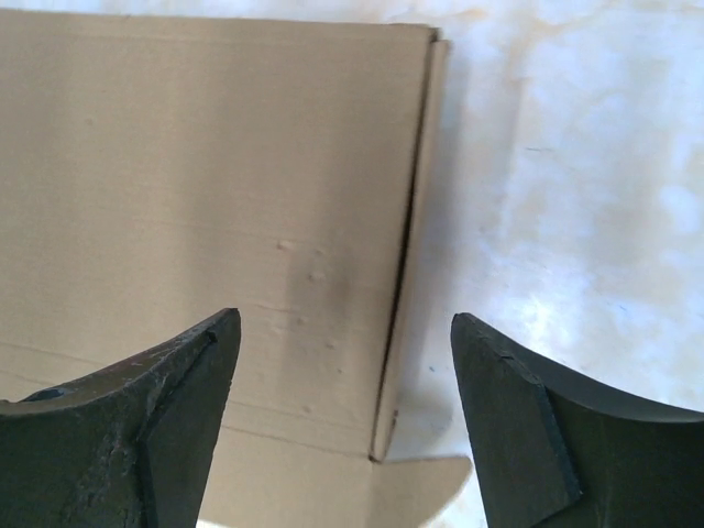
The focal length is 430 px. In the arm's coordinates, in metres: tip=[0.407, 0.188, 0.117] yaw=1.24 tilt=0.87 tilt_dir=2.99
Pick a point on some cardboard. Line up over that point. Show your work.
Cardboard: at (199, 165)
Going straight down, the gripper lands at: (360, 312)
Offset right in the image ≈ -0.075 m
Offset up in the image ≈ 0.065 m
Image right, in the arm's axes = (cos(yaw), sin(yaw)) = (cos(1.24), sin(1.24)) = (0.325, 0.946)
Image up, in the arm's axes = (-sin(yaw), cos(yaw)) = (-0.946, 0.325)
Move = offset right * image right + offset up * image up = -0.075 * (0.325, 0.946) + 0.065 * (-0.946, 0.325) = (-0.086, -0.050) m
New position = tip + move = (0.407, 0.188) + (-0.086, -0.050) = (0.321, 0.138) m
Length of the move = sqrt((-0.086)^2 + (-0.050)^2) = 0.099 m
Lined up before the move (within 0.02 m)? 0.099 >= 0.02, so no
